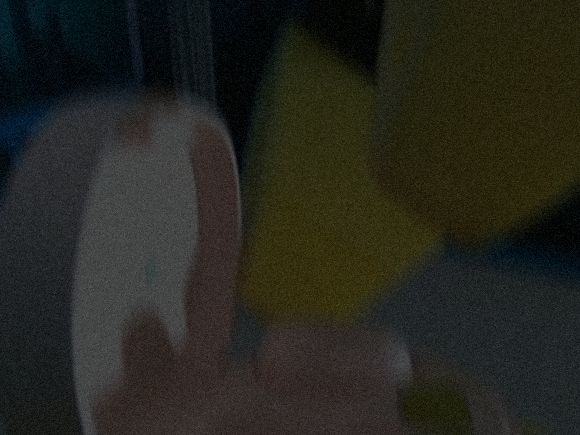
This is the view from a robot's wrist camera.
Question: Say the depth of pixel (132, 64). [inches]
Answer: approx. 31.3 inches

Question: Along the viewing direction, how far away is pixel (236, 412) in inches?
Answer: approx. 3.0 inches

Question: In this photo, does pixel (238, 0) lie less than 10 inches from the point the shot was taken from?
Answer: no

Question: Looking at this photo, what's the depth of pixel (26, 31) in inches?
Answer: approx. 26.2 inches

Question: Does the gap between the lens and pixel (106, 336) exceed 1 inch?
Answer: yes

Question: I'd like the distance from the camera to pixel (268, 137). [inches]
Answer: approx. 4.8 inches

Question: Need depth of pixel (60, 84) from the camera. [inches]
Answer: approx. 28.1 inches

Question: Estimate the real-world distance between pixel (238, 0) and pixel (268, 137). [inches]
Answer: approx. 28.7 inches

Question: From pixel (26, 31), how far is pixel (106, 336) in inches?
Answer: approx. 26.3 inches

